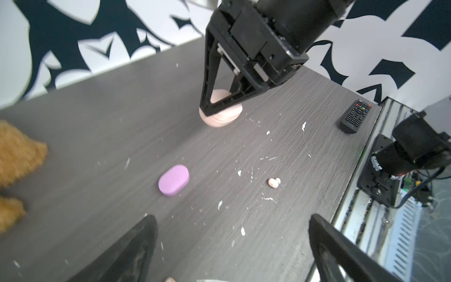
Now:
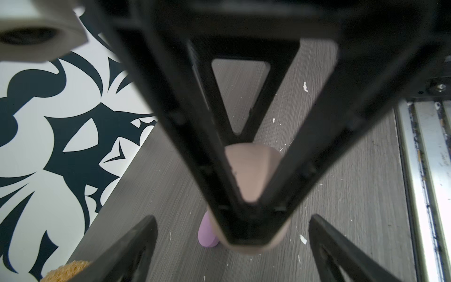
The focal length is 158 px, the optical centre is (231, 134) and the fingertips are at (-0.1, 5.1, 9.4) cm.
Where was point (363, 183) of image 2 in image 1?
[302, 219]
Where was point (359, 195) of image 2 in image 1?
[296, 224]
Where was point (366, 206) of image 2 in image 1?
[296, 234]
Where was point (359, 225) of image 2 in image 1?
[285, 243]
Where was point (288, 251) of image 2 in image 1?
[227, 233]
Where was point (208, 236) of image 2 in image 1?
[168, 185]
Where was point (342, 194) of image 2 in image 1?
[285, 217]
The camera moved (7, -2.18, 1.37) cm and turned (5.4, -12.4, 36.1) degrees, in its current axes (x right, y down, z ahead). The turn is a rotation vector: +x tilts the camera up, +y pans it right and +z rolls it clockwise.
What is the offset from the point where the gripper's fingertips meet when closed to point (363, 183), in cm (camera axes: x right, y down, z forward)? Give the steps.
Same point in image 1: (302, 219)
Lens distortion: small, but non-square pixels can throw off triangulation
Depth ≈ 24.2 cm
Right of the camera ≈ 20.3 cm
Down from the camera ≈ 7.1 cm
Offset = (right, down, depth) − fingertips = (20.3, 7.1, 24.2) − (-0.1, 5.1, 9.4) = (20.4, 2.0, 14.8) cm
Would the fingertips close on that exact spot? no
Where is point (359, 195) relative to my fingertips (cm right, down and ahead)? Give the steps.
Same point in image 1: (296, 224)
Lens distortion: small, but non-square pixels can throw off triangulation
Depth ≈ 23.7 cm
Right of the camera ≈ 19.3 cm
Down from the camera ≈ 8.6 cm
Offset = (right, down, depth) − fingertips = (19.3, 8.6, 23.7) − (-0.1, 5.1, 9.4) = (19.4, 3.5, 14.3) cm
Would the fingertips close on that exact spot? no
